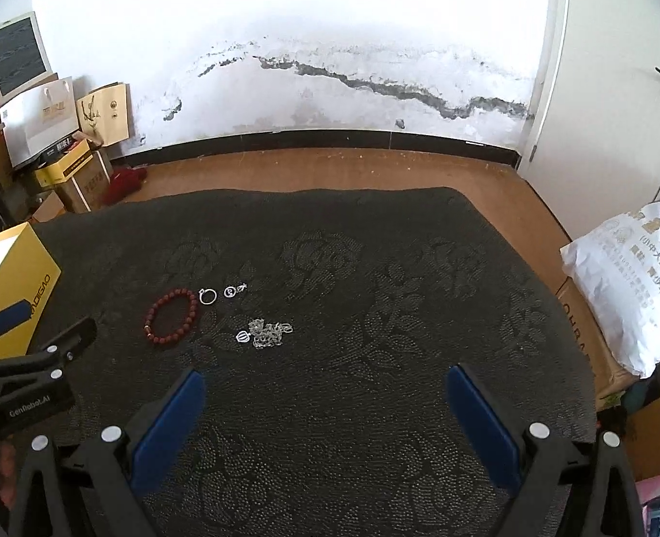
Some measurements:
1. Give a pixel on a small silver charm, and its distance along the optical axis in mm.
231,291, 304 millimeters
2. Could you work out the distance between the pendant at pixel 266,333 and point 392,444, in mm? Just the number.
149
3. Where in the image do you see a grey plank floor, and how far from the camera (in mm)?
No grey plank floor visible.
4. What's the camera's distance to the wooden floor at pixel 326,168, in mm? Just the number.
1348
